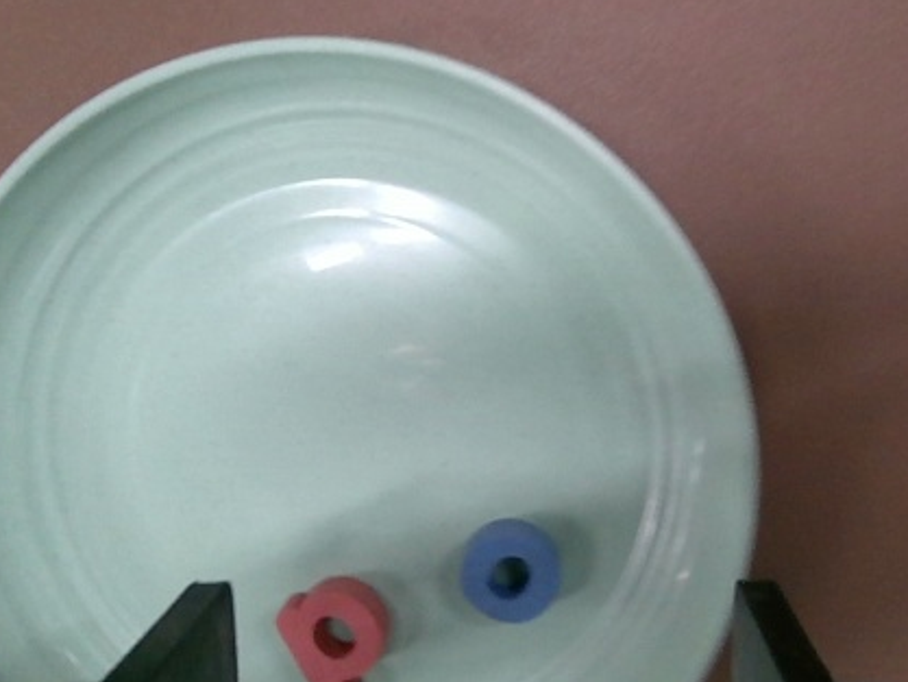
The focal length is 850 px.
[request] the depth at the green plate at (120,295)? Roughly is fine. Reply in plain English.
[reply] I'd say 0.21 m.
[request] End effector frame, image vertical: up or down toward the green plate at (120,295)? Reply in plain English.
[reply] Up in the wrist-cam view.
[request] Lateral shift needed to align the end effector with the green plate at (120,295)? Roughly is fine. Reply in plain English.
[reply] Around 0.09 m to the left.
